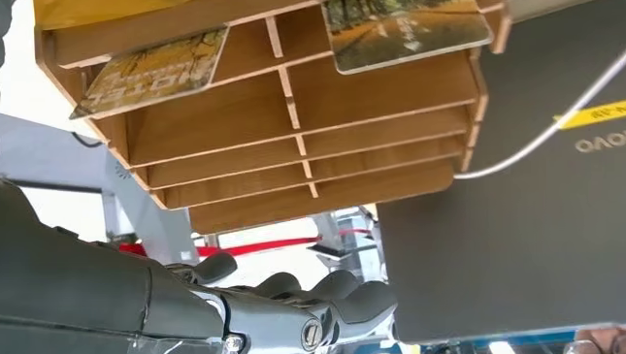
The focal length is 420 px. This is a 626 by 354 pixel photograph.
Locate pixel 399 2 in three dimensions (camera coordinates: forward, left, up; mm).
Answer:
(170, -34, 70)

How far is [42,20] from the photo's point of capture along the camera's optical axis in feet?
0.591

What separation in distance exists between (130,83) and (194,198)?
0.139 meters

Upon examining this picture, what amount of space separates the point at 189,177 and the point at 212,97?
0.175 feet

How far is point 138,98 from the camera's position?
0.493 feet

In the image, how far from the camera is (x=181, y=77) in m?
0.152

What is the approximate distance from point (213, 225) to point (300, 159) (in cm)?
9.6

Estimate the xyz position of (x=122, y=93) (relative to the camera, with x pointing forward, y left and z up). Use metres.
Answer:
(0.158, 0.074, 0.033)

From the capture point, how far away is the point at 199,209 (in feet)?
1.026

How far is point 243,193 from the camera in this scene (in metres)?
0.289

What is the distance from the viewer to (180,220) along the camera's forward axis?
1.548 meters

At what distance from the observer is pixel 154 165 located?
268mm

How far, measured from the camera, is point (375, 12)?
16.9 centimetres

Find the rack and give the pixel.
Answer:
[287,126]
